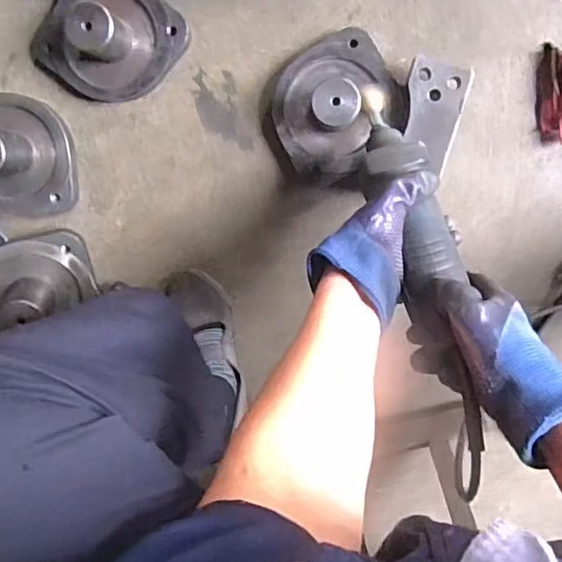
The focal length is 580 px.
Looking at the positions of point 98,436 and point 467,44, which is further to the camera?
point 467,44

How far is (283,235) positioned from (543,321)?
0.317m

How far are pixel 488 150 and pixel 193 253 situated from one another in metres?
0.356

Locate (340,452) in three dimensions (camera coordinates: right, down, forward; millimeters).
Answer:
(36, 103, 356)

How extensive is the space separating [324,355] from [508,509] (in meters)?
0.499

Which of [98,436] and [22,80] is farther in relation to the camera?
[22,80]

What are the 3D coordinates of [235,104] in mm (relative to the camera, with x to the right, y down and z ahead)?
(-51, -200, 640)

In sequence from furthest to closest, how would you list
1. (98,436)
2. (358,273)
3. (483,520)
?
(483,520), (358,273), (98,436)

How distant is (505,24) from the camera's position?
0.600 meters

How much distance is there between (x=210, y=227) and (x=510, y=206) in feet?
1.127

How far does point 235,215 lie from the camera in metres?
0.665

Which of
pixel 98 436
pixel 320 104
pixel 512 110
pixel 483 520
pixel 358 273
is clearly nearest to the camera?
pixel 98 436

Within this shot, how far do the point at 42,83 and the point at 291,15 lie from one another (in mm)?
293

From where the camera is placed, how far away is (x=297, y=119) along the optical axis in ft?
2.030

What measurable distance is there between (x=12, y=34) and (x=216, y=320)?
399 millimetres

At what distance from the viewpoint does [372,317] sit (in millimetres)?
437

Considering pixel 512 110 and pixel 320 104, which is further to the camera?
pixel 512 110

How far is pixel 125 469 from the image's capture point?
309mm

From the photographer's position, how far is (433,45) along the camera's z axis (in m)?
0.611

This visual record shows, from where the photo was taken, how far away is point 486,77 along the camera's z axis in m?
0.614

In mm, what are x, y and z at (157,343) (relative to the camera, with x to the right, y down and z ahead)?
(-104, 52, 490)

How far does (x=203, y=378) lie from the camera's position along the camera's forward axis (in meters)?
0.548

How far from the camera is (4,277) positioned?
25.51 inches
